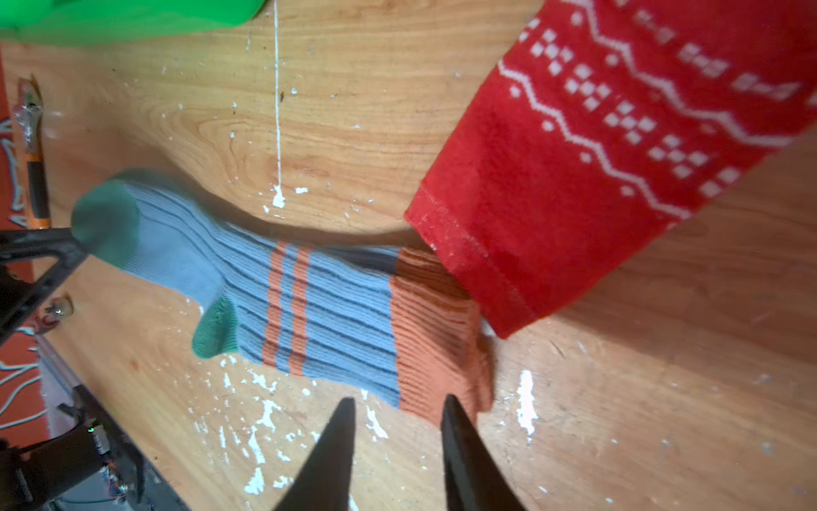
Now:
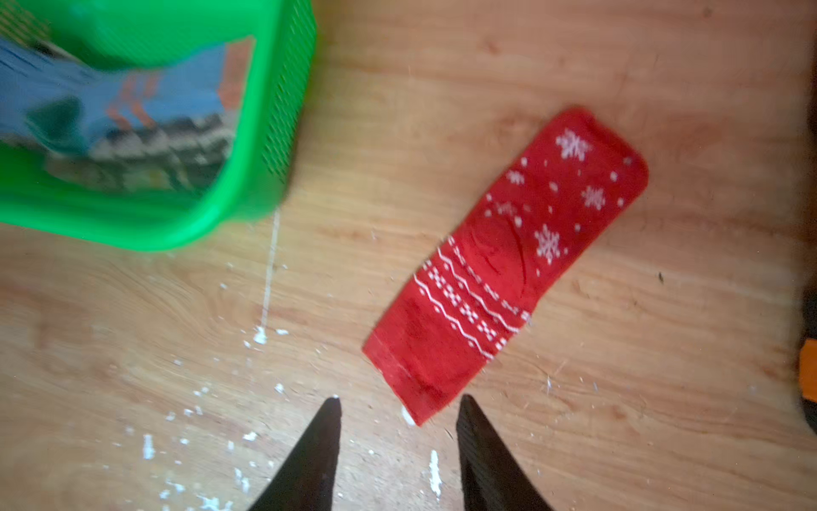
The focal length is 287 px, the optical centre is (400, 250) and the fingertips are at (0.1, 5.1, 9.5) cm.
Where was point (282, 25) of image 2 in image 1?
out of view
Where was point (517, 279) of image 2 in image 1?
out of view
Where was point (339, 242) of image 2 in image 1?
[362, 31]
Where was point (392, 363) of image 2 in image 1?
[454, 232]
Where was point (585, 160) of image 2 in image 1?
out of view
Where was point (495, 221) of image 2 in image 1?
out of view
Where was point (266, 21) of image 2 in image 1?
out of view
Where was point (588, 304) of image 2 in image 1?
out of view
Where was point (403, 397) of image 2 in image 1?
[475, 292]
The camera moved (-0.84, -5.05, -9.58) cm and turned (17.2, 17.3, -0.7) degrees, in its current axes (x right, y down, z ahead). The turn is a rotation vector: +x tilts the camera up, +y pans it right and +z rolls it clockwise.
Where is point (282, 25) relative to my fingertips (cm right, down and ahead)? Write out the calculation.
Same point in image 1: out of view, so can't triangulate
Estimated depth ≈ 18.0 cm
Right of the camera ≈ -7.4 cm
Down from the camera ≈ -13.2 cm
From the fingertips = (right, down, depth) - fingertips = (-7.4, -13.2, 18.0) - (0.1, 5.1, 9.5) = (-7.5, -18.3, 8.5) cm
Between the fingers? no
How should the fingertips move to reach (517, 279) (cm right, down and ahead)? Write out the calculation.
Same point in image 1: out of view, so can't triangulate
Estimated depth ≈ 21.0 cm
Right of the camera = (x - centre x) * depth / focal length = (517 - 400) * 21.0 / 287 = 8.6 cm
Down from the camera = (y - centre y) * depth / focal length = (279 - 250) * 21.0 / 287 = 2.1 cm
From the fingertips = (right, down, depth) - fingertips = (8.6, 2.1, 21.0) - (0.1, 5.1, 9.5) = (8.5, -3.0, 11.5) cm
Between the fingers? no
